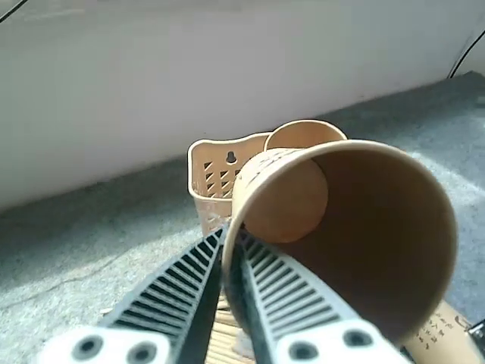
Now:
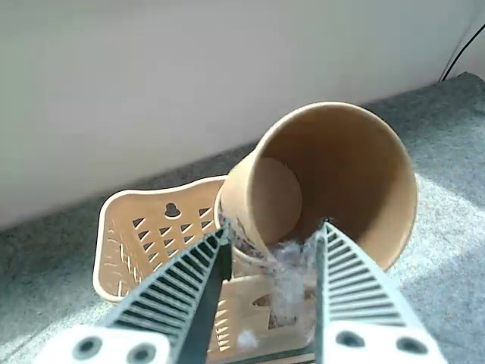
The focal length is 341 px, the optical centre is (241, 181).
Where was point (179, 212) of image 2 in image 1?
[235, 159]
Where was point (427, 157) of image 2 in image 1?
[429, 140]
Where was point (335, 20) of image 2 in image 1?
[354, 25]
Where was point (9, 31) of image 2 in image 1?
[117, 31]
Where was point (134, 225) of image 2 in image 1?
[204, 167]
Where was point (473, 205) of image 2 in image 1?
[463, 179]
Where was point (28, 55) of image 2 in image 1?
[127, 49]
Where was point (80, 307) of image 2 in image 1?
[152, 239]
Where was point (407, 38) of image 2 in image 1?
[416, 40]
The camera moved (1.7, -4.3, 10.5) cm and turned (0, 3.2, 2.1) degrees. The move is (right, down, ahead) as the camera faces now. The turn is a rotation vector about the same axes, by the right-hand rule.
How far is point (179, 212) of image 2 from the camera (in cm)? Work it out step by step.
In image 1: (235, 159)
Lens distortion: small
With the camera's turn undone = (235, 159) rotated by (0, -3.2, -2.1) degrees = (215, 160)
Disparity in y = 160 - 212 = -52 px
Pixels from centre = 160 - 181 = -21 px
Depth = (focal length × move down - pixels from centre × move ahead) / disparity = (341 × (-4.3) - (-21) × 10.5) / (-52) = (-1466.3 - (-220.5)) / (-52) = -1245.8 / (-52) = 24.0 cm
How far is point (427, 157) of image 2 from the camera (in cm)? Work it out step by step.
In image 1: (429, 140)
Lens distortion: small
With the camera's turn undone = (429, 140) rotated by (0, -3.2, -2.1) degrees = (403, 135)
Disparity in x = 403 - 427 = -24 px
Pixels from centre = 403 - 241 = 162 px
Depth = (focal length × move right - pixels from centre × move ahead) / disparity = (341 × 1.7 - 162 × 10.5) / (-24) = (579.7 - 1701) / (-24) = -1121.3 / (-24) = 46.7 cm
